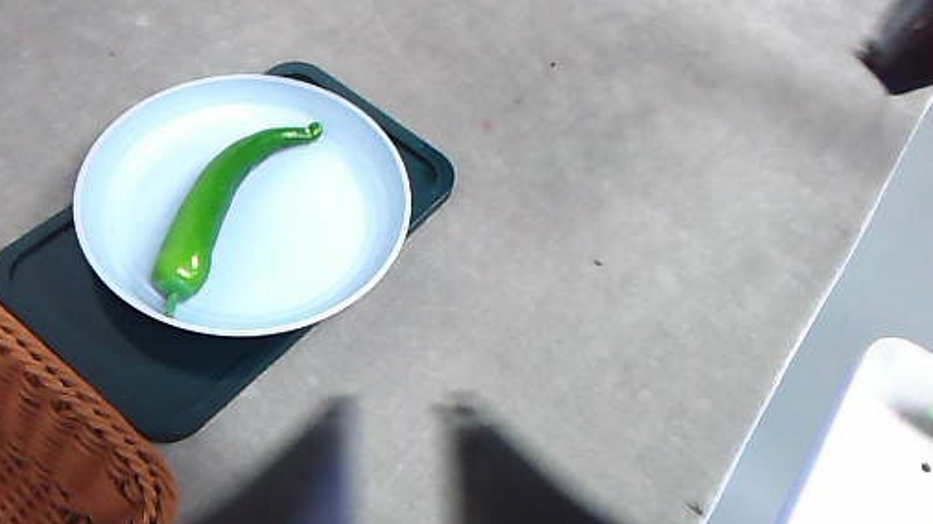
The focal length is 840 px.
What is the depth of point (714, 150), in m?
0.62
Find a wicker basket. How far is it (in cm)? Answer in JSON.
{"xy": [48, 491], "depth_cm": 41.6}
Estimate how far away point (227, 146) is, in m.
0.56
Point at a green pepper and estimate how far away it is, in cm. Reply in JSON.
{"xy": [179, 273], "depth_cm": 47.8}
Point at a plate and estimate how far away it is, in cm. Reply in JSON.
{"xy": [316, 224], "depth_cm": 53.7}
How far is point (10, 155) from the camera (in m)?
0.55
